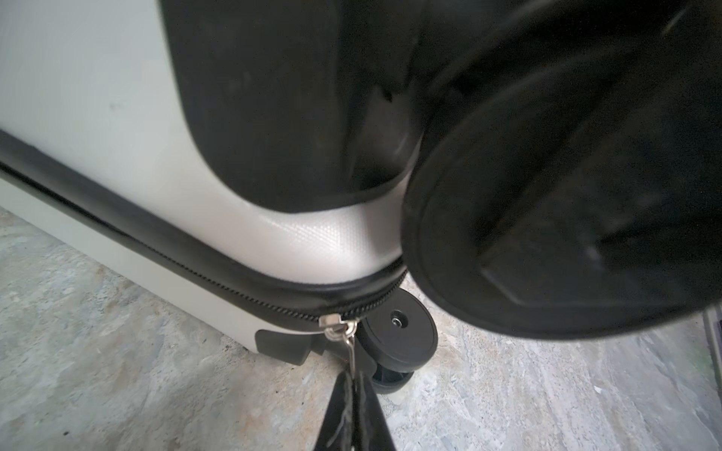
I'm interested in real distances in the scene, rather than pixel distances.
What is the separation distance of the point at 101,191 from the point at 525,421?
28.7 cm

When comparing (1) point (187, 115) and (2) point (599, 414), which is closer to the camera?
(1) point (187, 115)

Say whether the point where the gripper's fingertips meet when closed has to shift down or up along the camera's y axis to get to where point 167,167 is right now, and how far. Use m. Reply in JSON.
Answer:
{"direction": "up", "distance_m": 0.071}

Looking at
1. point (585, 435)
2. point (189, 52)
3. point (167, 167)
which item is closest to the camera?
point (189, 52)

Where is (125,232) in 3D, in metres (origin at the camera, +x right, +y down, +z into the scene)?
(-0.083, -0.002, 0.094)

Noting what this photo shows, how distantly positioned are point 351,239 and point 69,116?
9.0cm

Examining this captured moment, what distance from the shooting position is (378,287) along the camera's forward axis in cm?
9.2

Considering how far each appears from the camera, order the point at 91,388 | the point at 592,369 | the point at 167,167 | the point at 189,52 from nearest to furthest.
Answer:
the point at 189,52 < the point at 167,167 < the point at 91,388 < the point at 592,369

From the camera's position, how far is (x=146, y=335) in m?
0.173

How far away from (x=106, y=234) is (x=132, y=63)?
8.4 cm

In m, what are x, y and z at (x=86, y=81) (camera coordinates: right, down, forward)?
(-0.069, -0.039, 0.067)

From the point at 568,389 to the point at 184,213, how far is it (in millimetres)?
309

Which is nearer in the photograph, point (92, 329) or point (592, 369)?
point (92, 329)

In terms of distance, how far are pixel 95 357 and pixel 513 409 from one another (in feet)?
0.974

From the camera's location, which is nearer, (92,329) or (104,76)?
(104,76)

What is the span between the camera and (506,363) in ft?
0.724

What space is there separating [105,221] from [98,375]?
4.60 inches

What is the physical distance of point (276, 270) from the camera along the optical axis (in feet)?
0.280

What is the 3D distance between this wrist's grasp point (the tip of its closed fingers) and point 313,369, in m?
0.097

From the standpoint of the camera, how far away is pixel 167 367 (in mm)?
164

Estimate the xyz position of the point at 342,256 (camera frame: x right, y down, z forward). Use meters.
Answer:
(-0.002, 0.005, 0.082)

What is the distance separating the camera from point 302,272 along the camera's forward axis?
0.084 m

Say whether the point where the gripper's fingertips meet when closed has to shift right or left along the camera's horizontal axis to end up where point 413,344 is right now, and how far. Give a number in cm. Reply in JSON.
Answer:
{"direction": "right", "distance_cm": 4.2}

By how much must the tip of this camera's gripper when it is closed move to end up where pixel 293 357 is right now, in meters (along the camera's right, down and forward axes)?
(-0.033, 0.017, 0.060)

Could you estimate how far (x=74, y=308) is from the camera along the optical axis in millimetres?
174

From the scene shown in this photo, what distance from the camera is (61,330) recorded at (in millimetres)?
164

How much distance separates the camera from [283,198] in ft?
0.236
